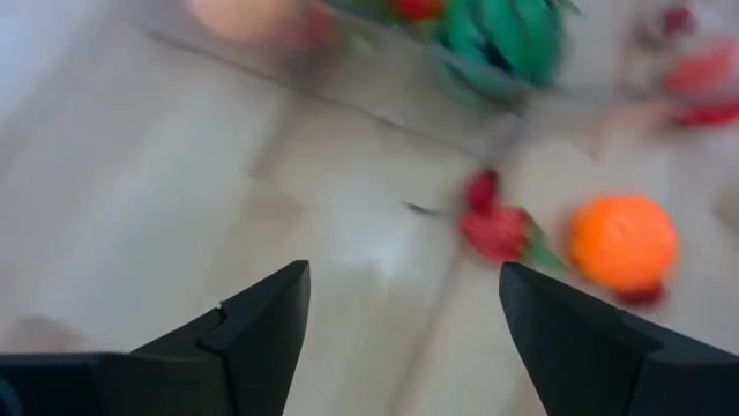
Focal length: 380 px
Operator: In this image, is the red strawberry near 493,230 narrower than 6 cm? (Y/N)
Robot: Y.
